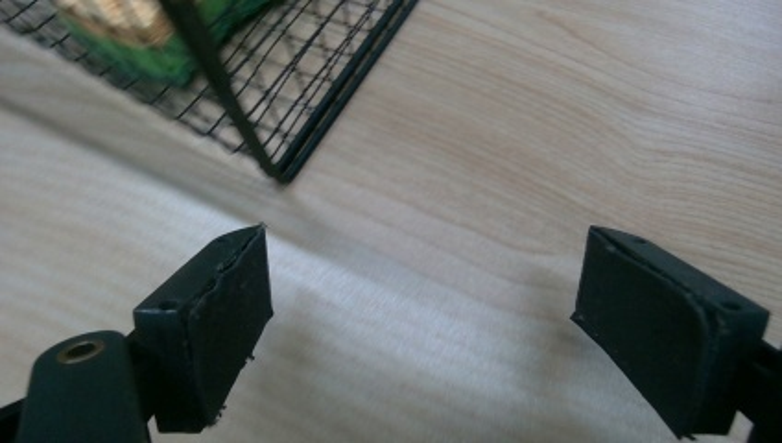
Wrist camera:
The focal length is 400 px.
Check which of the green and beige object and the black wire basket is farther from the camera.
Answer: black wire basket
